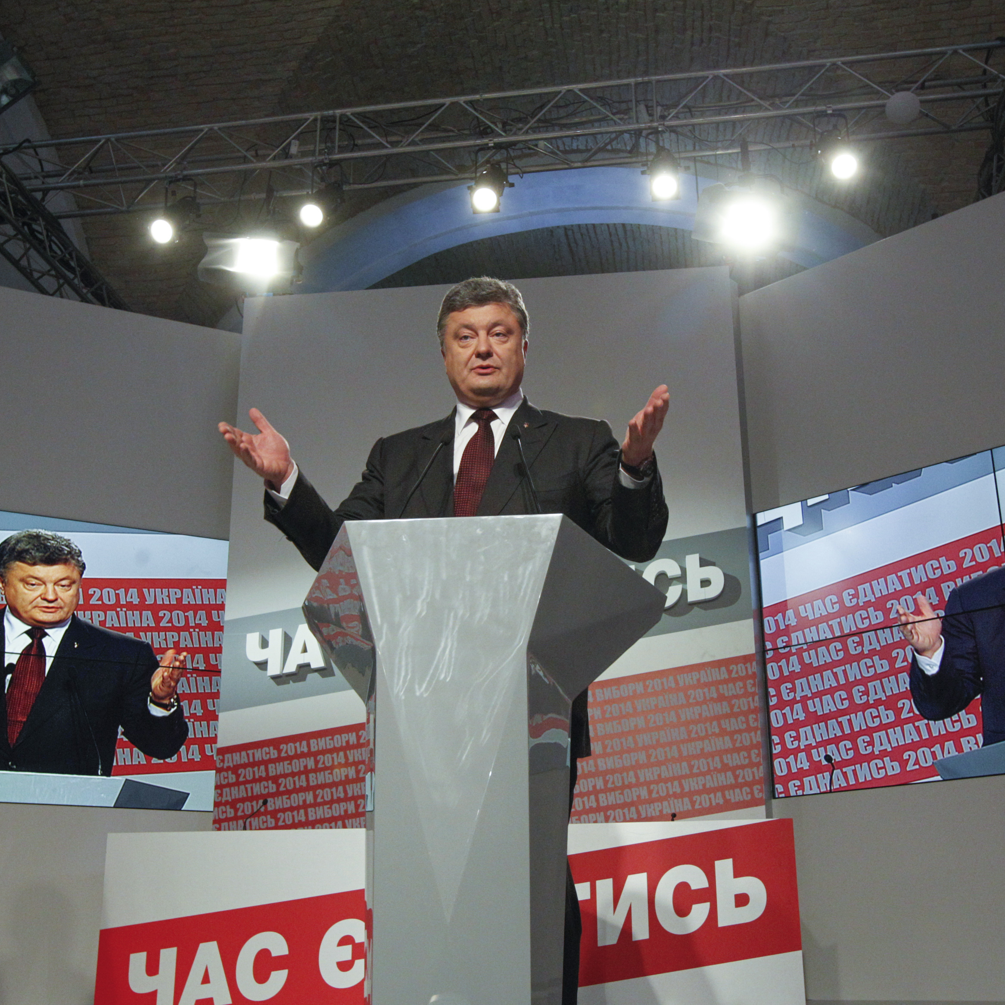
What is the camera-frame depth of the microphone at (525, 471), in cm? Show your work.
Edge pixels: (516, 426), (533, 513)
True span across the view ≈ 13.4 cm
Apparent span = √((533 − 516)² + (513 − 426)²) = 89 px
Focal length ≈ 1140 px
Distance = focal length × true span / apparent span = 1140 × 13.4 / 89 = 171.6 cm
